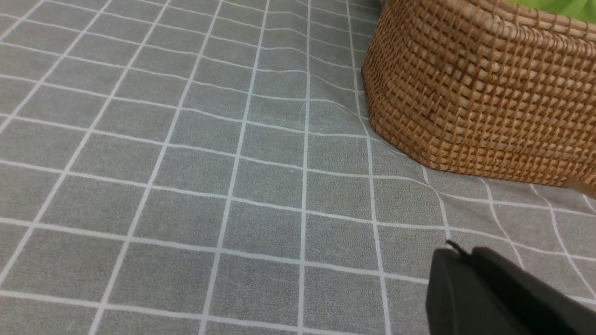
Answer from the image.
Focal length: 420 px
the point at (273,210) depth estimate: 0.263 m
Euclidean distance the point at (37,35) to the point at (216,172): 0.198 m
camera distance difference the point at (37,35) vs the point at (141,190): 0.083 m
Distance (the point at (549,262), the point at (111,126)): 0.309 m
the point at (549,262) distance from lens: 0.287 m
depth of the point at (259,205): 0.263 m
